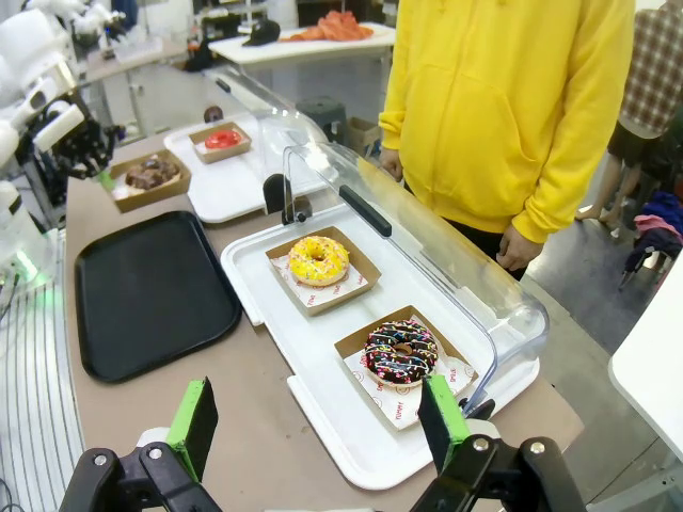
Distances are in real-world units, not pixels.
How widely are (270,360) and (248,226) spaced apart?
11.71 inches

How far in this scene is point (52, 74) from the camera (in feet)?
1.334

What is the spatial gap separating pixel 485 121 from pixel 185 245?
21.94 inches

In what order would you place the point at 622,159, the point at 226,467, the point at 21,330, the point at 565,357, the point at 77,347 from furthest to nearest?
the point at 622,159, the point at 565,357, the point at 21,330, the point at 77,347, the point at 226,467

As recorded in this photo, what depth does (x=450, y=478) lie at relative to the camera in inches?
3.08

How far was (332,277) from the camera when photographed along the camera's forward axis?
1.895 ft

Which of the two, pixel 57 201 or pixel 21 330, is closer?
pixel 21 330

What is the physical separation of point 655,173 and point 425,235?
7.926ft

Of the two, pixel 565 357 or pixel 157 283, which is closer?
pixel 157 283

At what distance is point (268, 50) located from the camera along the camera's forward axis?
5.713ft

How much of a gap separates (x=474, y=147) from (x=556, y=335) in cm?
132.1

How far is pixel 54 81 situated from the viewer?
1.345ft

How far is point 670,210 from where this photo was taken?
5.147ft

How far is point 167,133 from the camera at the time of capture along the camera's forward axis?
1.036 m

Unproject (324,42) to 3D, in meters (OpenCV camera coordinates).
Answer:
(-0.094, -1.210, 1.871)

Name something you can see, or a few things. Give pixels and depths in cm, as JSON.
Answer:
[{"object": "black tray", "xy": [140, 289], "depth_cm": 58.7}, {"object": "donut", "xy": [151, 172], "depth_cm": 55.4}]

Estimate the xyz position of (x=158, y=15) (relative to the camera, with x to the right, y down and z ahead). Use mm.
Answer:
(-1624, -2195, 2638)

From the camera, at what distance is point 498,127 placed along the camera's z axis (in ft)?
1.784
